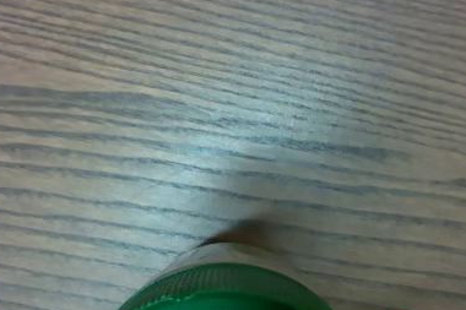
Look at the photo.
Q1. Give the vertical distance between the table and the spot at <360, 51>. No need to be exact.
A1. 0 cm

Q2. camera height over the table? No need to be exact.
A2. 17 cm

